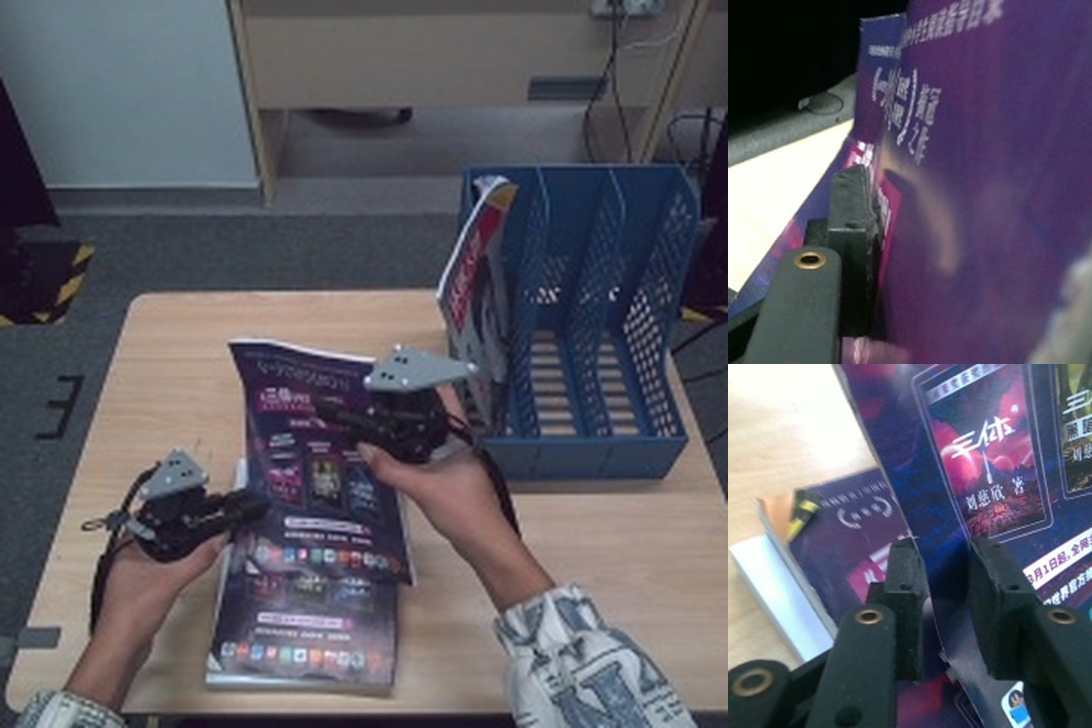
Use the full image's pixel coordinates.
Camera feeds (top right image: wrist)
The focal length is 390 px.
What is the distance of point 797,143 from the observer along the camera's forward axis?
0.475 m

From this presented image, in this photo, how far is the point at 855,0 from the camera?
146.7 centimetres

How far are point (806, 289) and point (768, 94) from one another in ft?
4.988

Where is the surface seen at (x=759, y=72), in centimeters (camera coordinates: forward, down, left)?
(136.5, -40.1, 55.3)

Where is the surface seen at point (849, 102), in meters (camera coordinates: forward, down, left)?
(1.756, -0.365, 0.278)

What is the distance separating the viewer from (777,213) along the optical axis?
1.238 ft

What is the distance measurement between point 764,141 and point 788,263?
153.5 centimetres

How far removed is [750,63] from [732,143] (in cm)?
33.9

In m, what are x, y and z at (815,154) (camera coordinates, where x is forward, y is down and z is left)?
(0.459, -0.034, 0.114)

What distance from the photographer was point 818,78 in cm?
157.2

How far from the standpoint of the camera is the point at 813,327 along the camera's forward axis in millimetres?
59

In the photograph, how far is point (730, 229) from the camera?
14.04 inches

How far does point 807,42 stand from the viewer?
1.437 metres

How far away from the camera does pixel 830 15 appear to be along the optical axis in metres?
1.432

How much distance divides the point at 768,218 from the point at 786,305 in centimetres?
33.0

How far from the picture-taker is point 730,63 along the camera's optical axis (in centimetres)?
126.9

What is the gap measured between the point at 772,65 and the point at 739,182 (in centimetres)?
111.4
